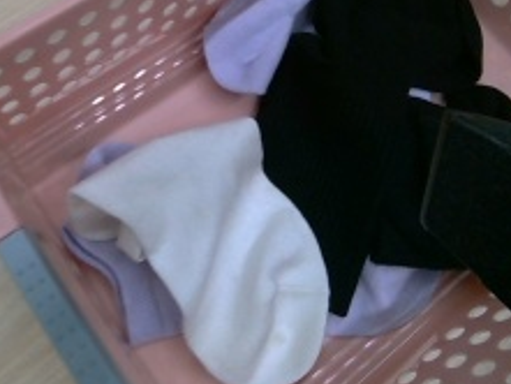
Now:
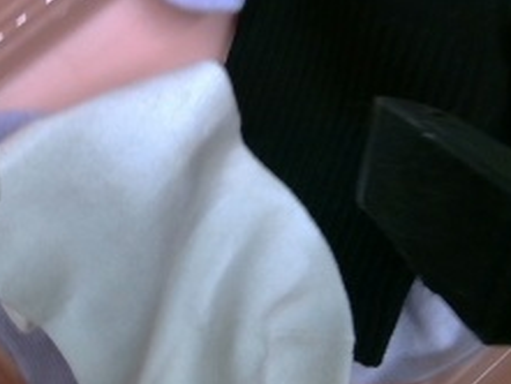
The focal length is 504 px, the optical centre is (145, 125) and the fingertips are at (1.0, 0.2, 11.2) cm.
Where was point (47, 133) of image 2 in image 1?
[161, 144]
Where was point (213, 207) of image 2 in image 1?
[245, 206]
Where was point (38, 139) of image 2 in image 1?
[157, 147]
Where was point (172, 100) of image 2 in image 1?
[228, 134]
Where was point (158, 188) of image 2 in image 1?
[220, 181]
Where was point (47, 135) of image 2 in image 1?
[161, 145]
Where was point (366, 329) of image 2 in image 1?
[336, 288]
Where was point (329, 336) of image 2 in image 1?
[313, 290]
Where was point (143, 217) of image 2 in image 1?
[211, 197]
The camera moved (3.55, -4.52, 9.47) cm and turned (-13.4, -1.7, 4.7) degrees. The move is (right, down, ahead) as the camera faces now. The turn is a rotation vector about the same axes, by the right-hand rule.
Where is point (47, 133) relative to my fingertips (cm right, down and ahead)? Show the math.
In image 1: (161, 144)
Lens distortion: small
Without the rotation = (161, 144) rotated by (13.4, 1.7, -4.7) degrees = (173, 23)
Shift in x = 173 - 47 = 126 px
Pixels from centre = 173 - 145 = 28 px
Depth = (focal length * move right - pixels from centre * move ahead) / shift = (504 * 3.55 - 28 * 9.47) / 126 = (1789.2 - 265.16) / 126 = 1524.04 / 126 = 12.1 cm
Right of the camera = (x - centre x) * depth / focal length = (47 - 145) * 12.1 / 504 = -2.4 cm
Down from the camera = (y - centre y) * depth / focal length = (133 - 125) * 12.1 / 504 = 0.2 cm
From the fingertips = (right, down, depth) - fingertips = (-2.4, 0.2, 12.1) - (1.0, 0.2, 11.2) = (-3.4, 0.0, 0.9) cm
Between the fingers? maybe
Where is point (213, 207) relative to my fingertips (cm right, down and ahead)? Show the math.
In image 1: (245, 206)
Lens distortion: small
Without the rotation = (245, 206) rotated by (13.4, 1.7, -4.7) degrees = (261, 79)
Shift in y = 79 - 207 = -128 px
Pixels from centre = 79 - 125 = -46 px
Depth = (focal length * move down - pixels from centre * move ahead) / shift = (504 * (-4.52) - (-46) * 9.47) / (-128) = (-2278.08 - (-435.62)) / (-128) = -1842.46 / (-128) = 14.4 cm
Right of the camera = (x - centre x) * depth / focal length = (213 - 145) * 14.4 / 504 = 1.9 cm
Down from the camera = (y - centre y) * depth / focal length = (207 - 125) * 14.4 / 504 = 2.3 cm
From the fingertips = (right, down, depth) - fingertips = (1.9, 2.3, 14.4) - (1.0, 0.2, 11.2) = (0.9, 2.1, 3.2) cm
Between the fingers? no
